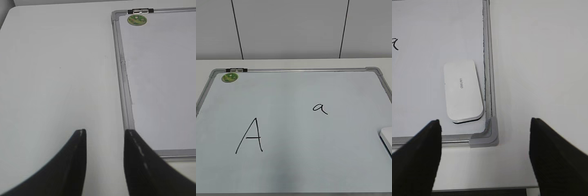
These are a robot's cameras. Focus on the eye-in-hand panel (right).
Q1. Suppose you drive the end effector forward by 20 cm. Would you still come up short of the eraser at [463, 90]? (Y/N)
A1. Y

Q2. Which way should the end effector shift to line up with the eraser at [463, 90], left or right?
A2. left

